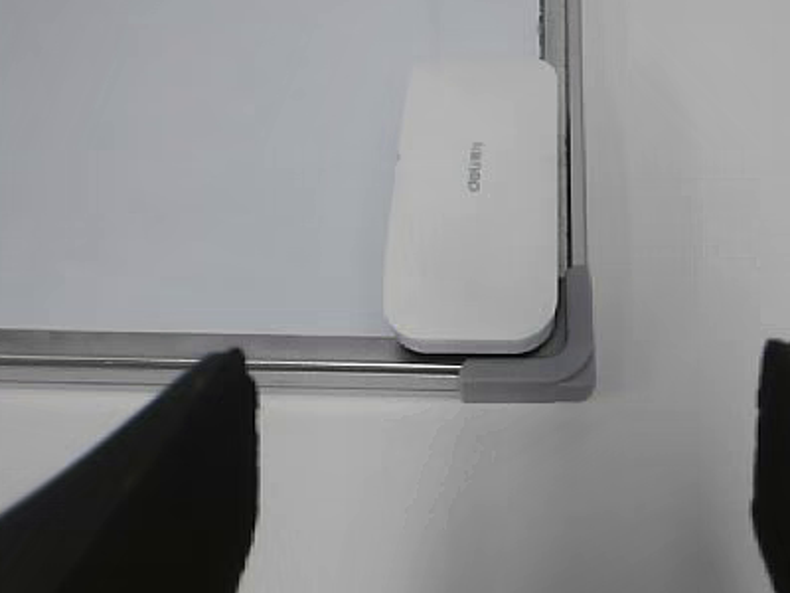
Prompt: How far forward along the gripper's axis does the eraser at (473, 208) sit relative to the gripper's fingertips?
Response: 24.4 centimeters

Prompt: Sideways, where's the eraser at (473, 208) compared to the fingertips?
Response: left by 0.7 centimeters

